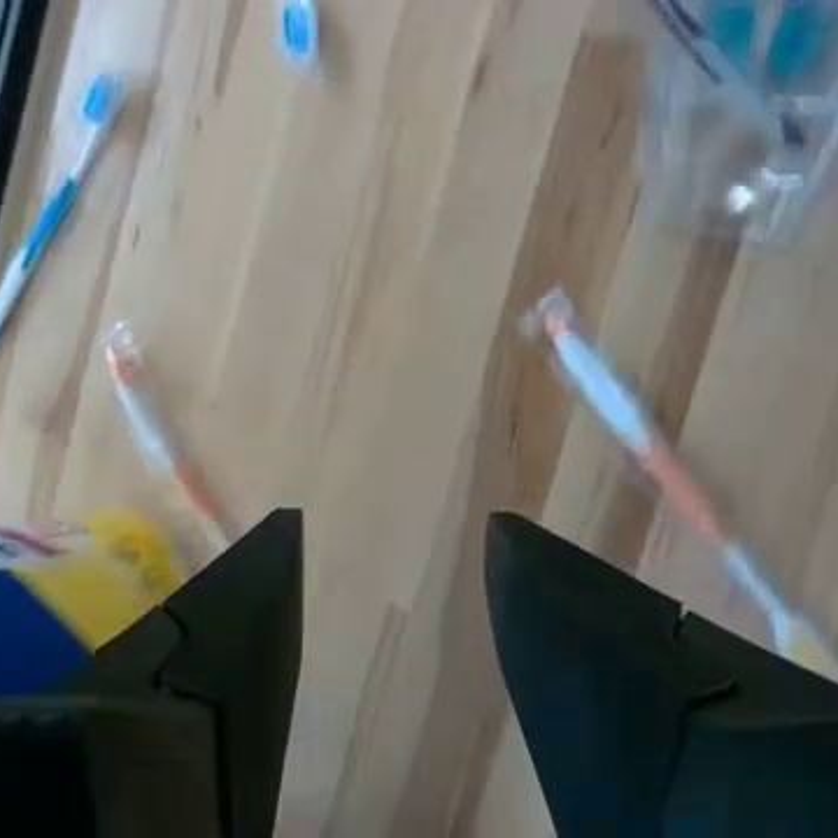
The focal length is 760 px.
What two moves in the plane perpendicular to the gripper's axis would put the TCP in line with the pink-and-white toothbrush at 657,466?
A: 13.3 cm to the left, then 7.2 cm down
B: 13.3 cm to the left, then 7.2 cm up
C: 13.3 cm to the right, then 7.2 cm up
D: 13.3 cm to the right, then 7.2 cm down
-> D
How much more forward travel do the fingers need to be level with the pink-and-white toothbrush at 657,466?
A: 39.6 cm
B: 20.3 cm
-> B
